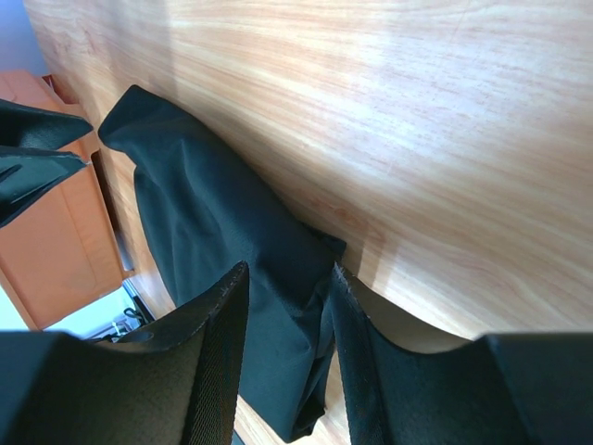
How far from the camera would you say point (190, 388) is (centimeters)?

about 6.3 cm

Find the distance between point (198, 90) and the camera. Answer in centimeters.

about 22.0 cm

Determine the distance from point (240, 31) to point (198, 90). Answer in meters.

about 0.061 m

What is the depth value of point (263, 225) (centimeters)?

about 16.5 cm

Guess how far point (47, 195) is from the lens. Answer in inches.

about 17.8 in

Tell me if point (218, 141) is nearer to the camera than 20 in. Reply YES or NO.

YES

